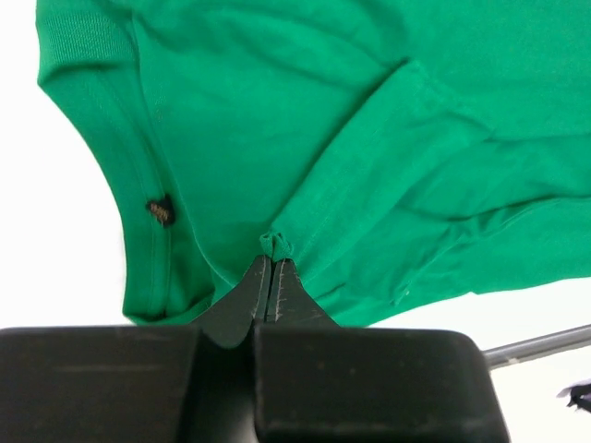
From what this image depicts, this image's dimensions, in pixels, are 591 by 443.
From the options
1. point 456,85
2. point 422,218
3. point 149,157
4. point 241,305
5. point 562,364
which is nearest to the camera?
point 241,305

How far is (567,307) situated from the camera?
380 mm

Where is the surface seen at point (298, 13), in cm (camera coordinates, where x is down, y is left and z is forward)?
(-10.6, -0.4, 18.0)

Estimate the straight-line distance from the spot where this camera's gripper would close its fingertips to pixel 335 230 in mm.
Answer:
84

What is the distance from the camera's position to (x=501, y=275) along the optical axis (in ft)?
0.984

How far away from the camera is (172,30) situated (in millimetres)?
168

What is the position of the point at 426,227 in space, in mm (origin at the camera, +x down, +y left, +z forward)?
(1, -98, 261)

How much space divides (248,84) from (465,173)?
165 mm

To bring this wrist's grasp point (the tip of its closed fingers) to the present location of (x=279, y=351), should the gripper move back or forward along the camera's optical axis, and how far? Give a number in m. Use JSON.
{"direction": "back", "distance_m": 0.117}

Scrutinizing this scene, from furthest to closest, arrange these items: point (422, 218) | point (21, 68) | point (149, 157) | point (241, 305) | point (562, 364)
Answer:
1. point (562, 364)
2. point (422, 218)
3. point (149, 157)
4. point (21, 68)
5. point (241, 305)

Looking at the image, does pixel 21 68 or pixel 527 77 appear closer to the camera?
pixel 21 68

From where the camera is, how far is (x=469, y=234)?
0.272m

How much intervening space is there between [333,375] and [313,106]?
192 mm

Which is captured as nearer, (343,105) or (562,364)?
(343,105)

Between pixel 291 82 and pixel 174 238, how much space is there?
11.3 cm

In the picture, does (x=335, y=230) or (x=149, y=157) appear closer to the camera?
(x=149, y=157)

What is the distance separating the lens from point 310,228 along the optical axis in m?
0.219

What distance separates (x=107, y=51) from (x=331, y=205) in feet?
0.458

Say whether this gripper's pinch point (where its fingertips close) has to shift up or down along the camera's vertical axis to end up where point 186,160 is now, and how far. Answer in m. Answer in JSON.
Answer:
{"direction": "up", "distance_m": 0.052}

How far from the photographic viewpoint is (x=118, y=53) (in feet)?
0.543

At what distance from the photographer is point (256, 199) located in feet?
0.707

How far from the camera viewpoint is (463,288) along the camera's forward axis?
293mm

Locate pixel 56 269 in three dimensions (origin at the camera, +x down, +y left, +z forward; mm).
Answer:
(24, 132, 201)

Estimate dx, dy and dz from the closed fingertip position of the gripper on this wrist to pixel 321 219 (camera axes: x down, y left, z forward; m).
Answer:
(-0.021, -0.024, 0.071)

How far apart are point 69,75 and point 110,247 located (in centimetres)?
9.2

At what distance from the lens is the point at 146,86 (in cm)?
17.5

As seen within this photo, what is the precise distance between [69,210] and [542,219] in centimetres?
34.4
